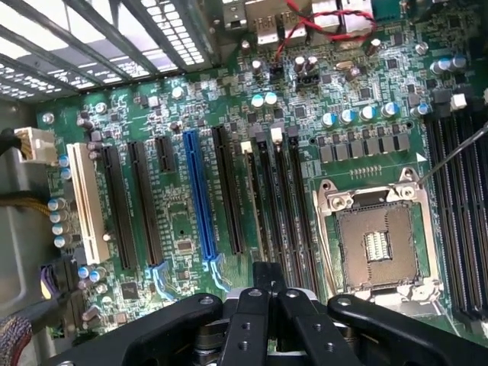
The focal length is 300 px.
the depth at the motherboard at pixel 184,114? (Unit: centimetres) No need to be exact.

Estimated at 22 cm.

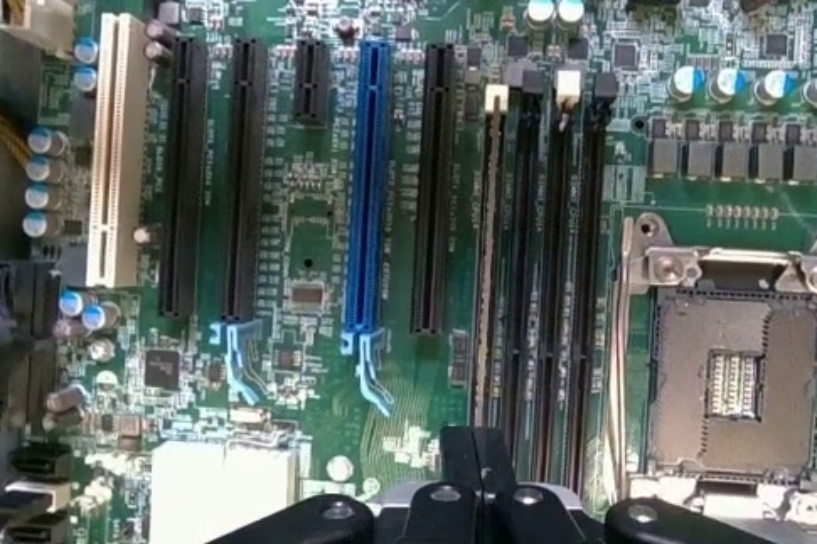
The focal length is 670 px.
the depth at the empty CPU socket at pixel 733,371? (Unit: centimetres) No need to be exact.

Estimated at 20 cm.

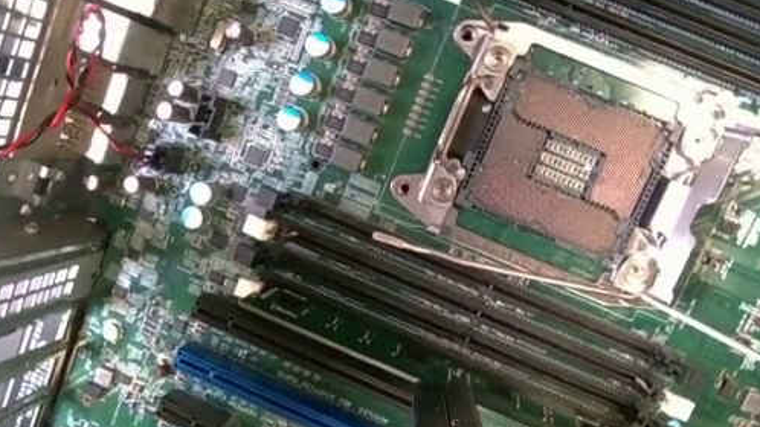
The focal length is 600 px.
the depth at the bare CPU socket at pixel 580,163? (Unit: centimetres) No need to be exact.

Estimated at 20 cm.

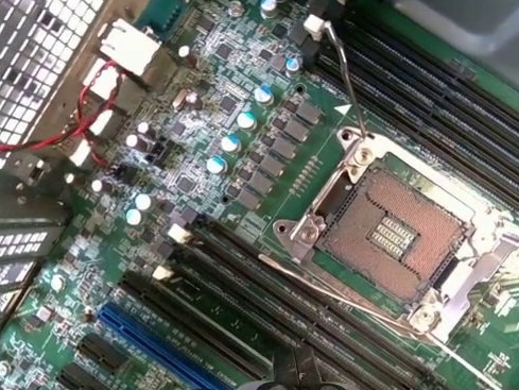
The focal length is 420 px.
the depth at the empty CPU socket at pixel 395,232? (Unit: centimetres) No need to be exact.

Estimated at 21 cm.

